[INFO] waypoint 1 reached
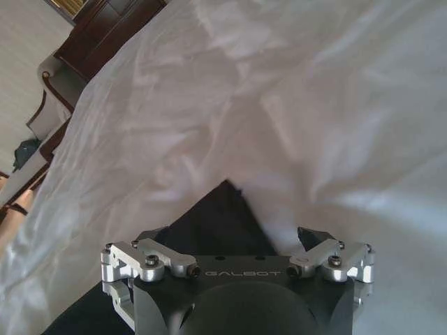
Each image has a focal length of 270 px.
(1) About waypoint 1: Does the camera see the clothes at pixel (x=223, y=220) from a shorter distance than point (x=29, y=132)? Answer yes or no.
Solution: Yes
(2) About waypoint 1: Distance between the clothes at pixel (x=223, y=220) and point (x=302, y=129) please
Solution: ~118mm
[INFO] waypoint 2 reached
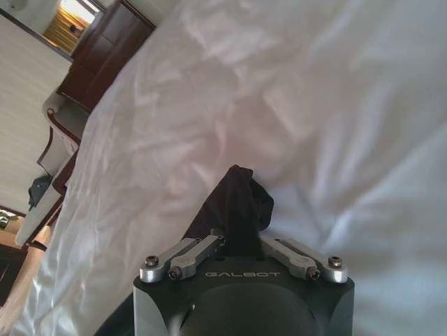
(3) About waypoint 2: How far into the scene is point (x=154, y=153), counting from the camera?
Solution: ~527mm
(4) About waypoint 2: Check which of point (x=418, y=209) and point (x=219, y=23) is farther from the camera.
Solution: Point (x=219, y=23)
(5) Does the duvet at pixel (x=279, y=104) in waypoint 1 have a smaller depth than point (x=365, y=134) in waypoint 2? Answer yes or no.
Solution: No
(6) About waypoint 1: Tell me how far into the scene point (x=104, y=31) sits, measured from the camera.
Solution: ~2647mm
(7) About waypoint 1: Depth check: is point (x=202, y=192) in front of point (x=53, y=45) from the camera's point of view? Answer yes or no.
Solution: Yes
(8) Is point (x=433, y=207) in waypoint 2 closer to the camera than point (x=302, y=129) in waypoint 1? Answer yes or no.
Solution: Yes
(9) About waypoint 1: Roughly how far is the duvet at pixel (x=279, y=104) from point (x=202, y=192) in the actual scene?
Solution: ~137mm
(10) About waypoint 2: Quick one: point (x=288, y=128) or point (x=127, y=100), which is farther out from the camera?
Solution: Point (x=127, y=100)
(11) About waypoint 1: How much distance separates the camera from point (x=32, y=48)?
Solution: ~3005mm
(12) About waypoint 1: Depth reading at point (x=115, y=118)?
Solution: ~704mm
